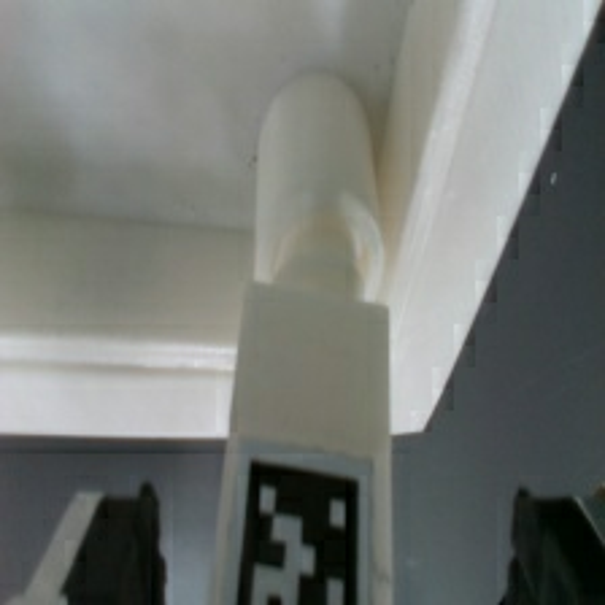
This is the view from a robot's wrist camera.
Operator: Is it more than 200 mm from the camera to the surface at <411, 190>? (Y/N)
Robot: N
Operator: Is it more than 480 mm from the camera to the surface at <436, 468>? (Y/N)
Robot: N
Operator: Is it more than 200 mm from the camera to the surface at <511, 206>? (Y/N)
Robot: N
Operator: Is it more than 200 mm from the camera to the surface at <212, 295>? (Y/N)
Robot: N
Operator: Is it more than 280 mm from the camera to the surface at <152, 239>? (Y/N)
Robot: N
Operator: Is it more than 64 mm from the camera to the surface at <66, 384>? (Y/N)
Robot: Y
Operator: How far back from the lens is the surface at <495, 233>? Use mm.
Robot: Somewhere near 106 mm.
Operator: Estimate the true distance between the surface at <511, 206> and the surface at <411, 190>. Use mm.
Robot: About 25 mm apart.
